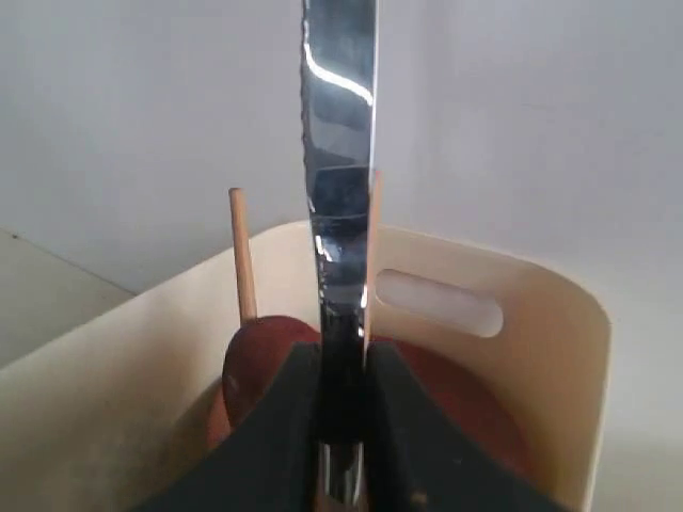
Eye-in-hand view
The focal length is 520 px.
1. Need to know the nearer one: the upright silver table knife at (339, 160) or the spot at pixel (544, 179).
The upright silver table knife at (339, 160).
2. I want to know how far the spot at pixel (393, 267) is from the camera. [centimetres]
Around 30.2 cm.
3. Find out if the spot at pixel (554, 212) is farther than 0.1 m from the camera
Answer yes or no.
Yes.
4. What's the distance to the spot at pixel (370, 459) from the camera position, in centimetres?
Around 10.2 cm.
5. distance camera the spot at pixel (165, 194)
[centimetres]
Around 41.8 cm.
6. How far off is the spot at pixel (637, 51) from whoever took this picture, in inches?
Around 8.1 in.
